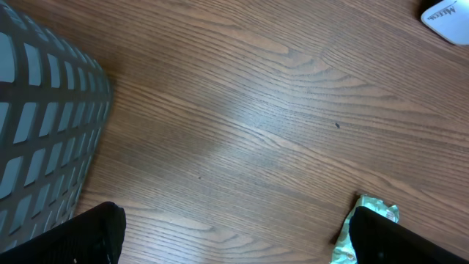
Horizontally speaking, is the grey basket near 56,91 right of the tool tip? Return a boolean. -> false
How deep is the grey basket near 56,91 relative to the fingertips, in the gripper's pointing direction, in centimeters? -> 8.7 cm
